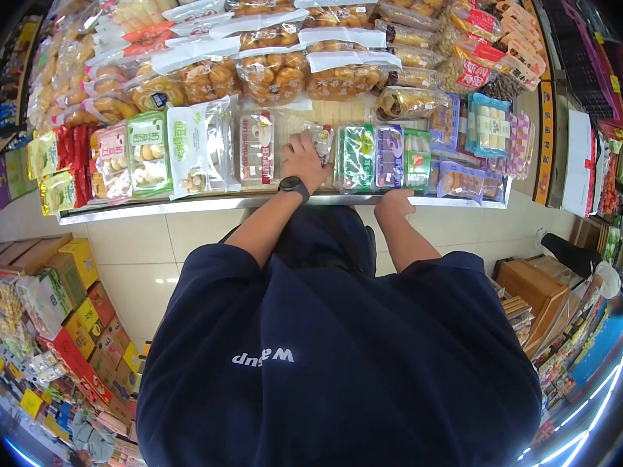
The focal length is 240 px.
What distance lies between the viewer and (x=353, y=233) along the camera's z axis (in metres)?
0.49

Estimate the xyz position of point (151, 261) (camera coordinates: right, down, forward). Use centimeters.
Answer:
(-111.0, 19.1, 138.1)

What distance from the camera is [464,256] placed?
30.7 centimetres

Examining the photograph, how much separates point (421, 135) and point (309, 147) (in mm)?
295

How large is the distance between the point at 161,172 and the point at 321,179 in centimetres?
34.9

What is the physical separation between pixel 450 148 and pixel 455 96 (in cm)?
16.1

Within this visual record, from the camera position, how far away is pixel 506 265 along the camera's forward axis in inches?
66.84

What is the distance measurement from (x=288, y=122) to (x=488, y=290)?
21.39 inches

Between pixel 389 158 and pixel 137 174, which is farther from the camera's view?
pixel 389 158

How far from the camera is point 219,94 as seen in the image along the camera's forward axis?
0.44 m

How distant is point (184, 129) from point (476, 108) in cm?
72.2

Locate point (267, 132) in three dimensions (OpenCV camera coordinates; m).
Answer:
(-0.098, -0.228, 0.499)

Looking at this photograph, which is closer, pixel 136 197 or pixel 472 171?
pixel 136 197

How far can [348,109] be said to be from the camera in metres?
0.55

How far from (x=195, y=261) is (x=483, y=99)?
2.509 ft

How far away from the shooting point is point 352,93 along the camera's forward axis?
0.47m

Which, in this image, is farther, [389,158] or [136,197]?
[389,158]

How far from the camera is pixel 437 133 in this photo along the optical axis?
21.25 inches

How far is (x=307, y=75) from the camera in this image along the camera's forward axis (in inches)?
17.24

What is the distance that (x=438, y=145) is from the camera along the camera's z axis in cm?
55.8

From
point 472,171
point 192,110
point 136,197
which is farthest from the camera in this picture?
point 472,171

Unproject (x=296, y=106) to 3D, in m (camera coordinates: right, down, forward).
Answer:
(-0.036, -0.314, 0.527)

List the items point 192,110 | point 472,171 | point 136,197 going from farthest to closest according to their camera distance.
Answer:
1. point 472,171
2. point 136,197
3. point 192,110
